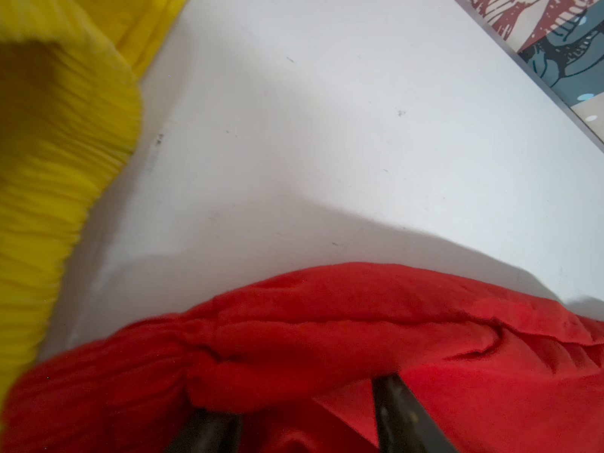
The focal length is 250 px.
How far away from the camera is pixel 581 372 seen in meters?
0.169

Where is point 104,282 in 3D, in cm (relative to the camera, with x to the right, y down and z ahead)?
(-6.3, 1.7, 8.3)

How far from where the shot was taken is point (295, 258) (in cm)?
10.9

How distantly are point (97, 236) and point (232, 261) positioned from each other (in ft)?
0.141

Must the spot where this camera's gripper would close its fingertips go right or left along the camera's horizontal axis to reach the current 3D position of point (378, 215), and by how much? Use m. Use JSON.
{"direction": "right", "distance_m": 0.037}

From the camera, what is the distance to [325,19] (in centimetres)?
11.5

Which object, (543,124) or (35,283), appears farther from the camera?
(543,124)

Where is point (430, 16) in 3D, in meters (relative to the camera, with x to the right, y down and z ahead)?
(0.074, -0.112, 0.142)

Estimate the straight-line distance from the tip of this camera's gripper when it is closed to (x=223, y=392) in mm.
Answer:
31

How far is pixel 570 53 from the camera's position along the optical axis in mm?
200

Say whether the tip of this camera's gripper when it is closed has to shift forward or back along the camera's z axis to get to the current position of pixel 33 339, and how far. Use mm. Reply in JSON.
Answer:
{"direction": "back", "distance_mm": 30}

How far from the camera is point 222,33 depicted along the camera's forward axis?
3.86 inches

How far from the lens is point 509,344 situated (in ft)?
0.465

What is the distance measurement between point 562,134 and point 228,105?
0.837 ft

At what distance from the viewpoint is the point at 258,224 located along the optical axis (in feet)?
0.337

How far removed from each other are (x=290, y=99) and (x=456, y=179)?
0.107 meters

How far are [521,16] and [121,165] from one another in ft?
0.910

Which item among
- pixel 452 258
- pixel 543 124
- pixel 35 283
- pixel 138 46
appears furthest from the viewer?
pixel 543 124

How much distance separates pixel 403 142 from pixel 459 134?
0.045m

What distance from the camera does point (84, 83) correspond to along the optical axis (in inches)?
2.62

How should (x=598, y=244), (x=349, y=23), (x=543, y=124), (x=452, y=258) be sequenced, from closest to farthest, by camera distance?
(x=349, y=23)
(x=452, y=258)
(x=543, y=124)
(x=598, y=244)

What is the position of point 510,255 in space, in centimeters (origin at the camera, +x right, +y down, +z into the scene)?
(14.0, 1.8, 16.7)

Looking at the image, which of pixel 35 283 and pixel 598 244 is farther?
pixel 598 244

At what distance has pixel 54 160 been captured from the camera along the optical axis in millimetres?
65

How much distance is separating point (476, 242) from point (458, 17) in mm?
128

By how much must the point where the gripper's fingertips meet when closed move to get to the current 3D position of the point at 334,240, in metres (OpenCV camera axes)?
(0.014, -0.043, 0.021)

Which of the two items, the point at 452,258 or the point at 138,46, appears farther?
the point at 452,258
